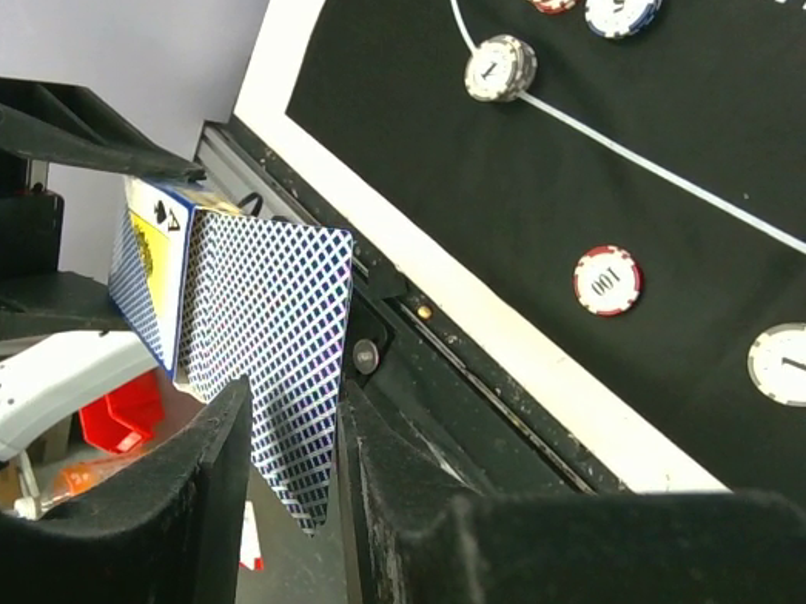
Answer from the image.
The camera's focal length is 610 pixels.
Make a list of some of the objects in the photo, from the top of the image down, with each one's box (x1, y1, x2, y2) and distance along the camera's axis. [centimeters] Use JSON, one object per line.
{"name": "white poker chip", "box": [464, 34, 538, 102], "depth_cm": 39.5}
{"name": "white poker chip", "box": [573, 245, 643, 317], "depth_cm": 36.5}

